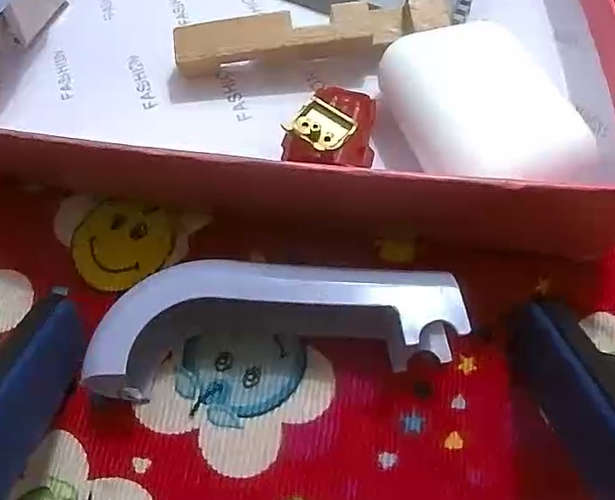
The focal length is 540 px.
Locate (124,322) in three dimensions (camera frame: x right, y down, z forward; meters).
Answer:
(-0.034, 0.015, 0.097)

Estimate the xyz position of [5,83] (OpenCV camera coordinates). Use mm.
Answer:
(-93, -47, 141)

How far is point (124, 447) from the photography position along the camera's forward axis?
0.102m

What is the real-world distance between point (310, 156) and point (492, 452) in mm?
75

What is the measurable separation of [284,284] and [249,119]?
53 millimetres

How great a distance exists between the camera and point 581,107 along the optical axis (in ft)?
0.443

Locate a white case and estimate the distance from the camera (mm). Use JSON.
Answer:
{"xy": [486, 102], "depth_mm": 114}

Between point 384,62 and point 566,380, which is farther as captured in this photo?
point 384,62

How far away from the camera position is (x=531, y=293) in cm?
11.9

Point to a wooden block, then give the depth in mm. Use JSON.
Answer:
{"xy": [301, 40], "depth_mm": 133}

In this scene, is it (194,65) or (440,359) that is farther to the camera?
(194,65)

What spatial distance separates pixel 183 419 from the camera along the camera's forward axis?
0.348 ft

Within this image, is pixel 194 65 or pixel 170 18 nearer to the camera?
pixel 194 65

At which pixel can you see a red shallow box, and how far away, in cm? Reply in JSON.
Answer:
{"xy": [213, 190], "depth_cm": 10.8}

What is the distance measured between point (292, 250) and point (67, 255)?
0.175 ft

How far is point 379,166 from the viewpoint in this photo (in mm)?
130

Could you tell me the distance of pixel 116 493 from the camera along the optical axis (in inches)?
3.84

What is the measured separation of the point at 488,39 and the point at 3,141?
0.118 meters

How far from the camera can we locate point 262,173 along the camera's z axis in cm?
9.6

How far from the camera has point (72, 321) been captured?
0.107 metres
